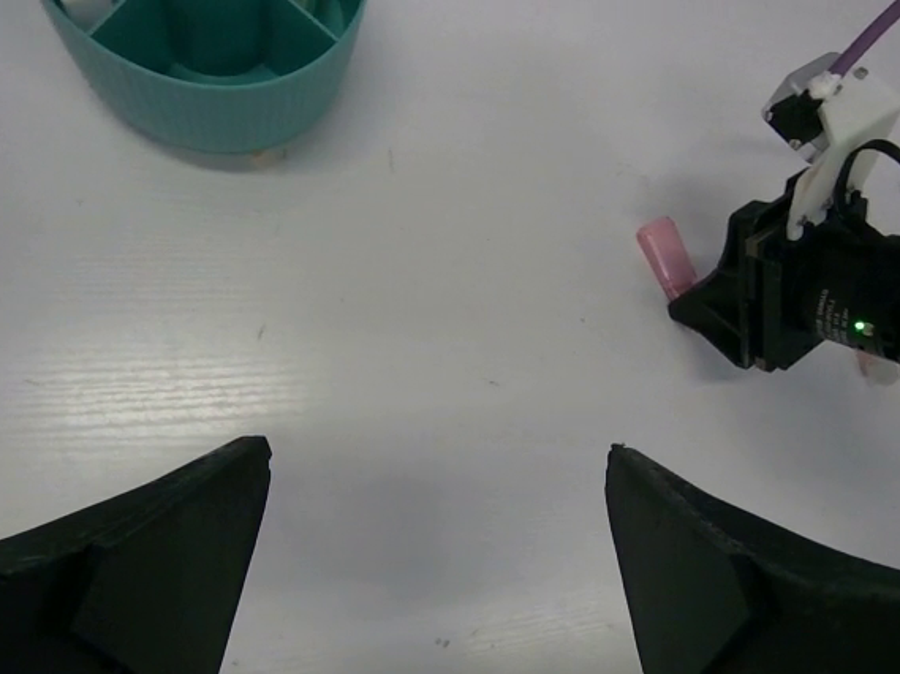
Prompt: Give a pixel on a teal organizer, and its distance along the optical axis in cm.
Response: (206, 121), 29.5 cm

